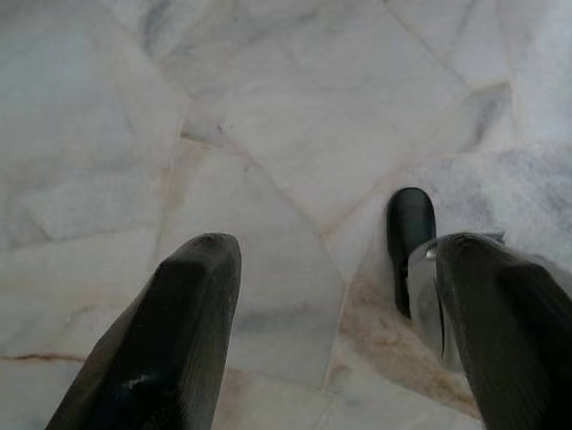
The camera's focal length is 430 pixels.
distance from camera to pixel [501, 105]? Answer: Around 62.2 cm
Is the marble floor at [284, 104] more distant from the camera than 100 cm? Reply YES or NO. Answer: NO
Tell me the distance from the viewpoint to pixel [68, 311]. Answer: Around 73.5 cm
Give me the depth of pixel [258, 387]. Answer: Around 68.3 cm
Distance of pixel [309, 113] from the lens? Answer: Around 66.6 cm
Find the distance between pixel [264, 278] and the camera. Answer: Around 67.7 cm
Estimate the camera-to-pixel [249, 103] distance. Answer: Around 68.1 cm
